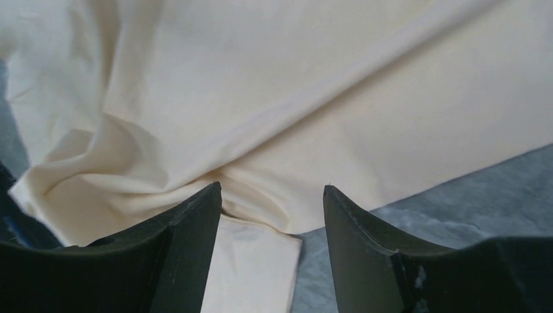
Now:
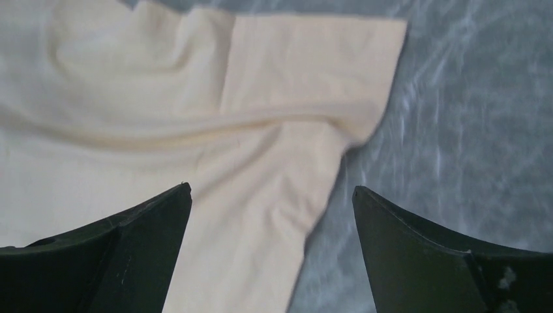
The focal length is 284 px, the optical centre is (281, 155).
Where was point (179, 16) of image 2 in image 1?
out of view
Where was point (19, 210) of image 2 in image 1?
[167, 13]
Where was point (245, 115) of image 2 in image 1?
out of view
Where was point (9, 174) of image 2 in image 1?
out of view
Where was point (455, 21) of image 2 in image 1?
out of view
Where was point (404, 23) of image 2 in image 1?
out of view
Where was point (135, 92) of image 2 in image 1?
out of view
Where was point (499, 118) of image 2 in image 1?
out of view
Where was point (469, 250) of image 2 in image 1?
on the gripper
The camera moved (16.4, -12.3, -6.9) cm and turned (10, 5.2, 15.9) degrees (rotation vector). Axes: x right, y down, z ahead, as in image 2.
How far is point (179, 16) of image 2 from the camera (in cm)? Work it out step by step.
Same point in image 1: out of view, so can't triangulate
Depth ≈ 28.6 cm
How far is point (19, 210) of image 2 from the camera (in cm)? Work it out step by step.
Same point in image 1: (167, 13)
Lens distortion: small
Without the rotation = (167, 13) rotated by (-10, -5.2, -15.9) degrees = (116, 104)
Parallax in y = 104 - 210 = -106 px
Pixels from centre = 104 - 155 = -51 px
Depth = (focal length · move down - pixels from centre · move ahead) / parallax = (284 · (-12.3) - (-51) · (-6.9)) / (-106) = (-3493.2 - 351.9) / (-106) = -3845.1 / (-106) = 36.3 cm
